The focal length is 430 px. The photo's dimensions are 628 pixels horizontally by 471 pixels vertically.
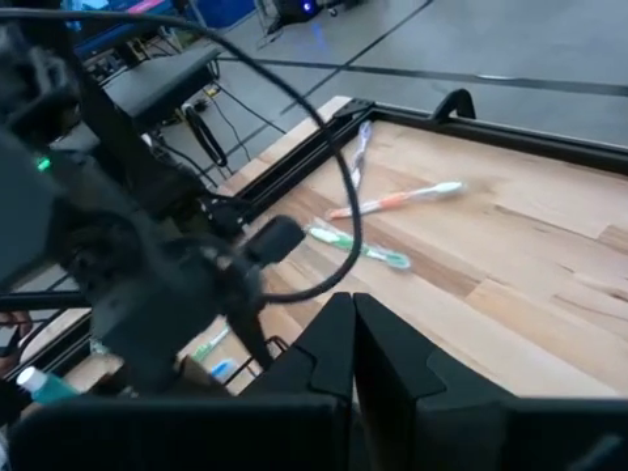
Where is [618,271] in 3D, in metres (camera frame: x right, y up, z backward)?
(0.277, -0.033, -0.386)

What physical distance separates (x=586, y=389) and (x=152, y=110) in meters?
1.014

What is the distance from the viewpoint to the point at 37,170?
164 millimetres

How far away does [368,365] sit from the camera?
0.083 metres

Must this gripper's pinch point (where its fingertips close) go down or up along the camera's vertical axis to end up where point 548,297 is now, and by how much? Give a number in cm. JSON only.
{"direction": "down", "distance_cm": 3.9}

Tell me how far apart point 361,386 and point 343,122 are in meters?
0.731

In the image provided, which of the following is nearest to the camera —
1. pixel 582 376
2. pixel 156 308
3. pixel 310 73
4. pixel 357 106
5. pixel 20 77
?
pixel 156 308

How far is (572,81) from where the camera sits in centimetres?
210.6

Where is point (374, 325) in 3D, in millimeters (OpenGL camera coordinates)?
(12, -18, -85)

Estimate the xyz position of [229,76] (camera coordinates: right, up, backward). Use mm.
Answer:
(-872, 1637, -4373)

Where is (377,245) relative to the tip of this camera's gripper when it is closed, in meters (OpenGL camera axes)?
(0.070, 0.007, -0.429)

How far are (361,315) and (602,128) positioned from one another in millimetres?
2183

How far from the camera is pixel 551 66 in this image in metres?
2.283

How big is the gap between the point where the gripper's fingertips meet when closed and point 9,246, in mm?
137

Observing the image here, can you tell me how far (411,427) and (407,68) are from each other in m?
3.131

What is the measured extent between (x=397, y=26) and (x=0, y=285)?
3899mm

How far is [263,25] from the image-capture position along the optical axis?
200.73 inches

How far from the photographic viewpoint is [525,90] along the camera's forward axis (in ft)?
7.384

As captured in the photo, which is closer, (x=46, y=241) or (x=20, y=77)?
(x=46, y=241)

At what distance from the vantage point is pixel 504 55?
8.361 ft

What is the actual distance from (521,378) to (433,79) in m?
2.603

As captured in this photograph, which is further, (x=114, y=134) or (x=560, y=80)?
(x=560, y=80)

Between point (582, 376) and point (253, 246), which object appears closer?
point (253, 246)

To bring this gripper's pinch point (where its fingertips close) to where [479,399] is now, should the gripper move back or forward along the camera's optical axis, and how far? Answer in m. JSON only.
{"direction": "back", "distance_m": 0.051}

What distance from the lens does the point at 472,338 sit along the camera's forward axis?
398 millimetres

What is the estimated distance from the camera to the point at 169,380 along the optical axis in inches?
8.68

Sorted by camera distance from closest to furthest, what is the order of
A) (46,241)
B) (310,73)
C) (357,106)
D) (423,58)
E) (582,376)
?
(46,241), (582,376), (357,106), (423,58), (310,73)
